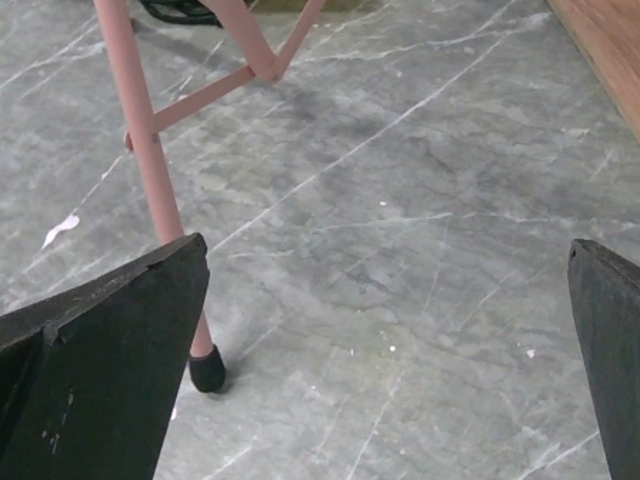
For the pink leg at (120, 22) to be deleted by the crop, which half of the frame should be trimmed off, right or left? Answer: left
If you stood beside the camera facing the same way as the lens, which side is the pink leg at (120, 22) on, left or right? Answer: left
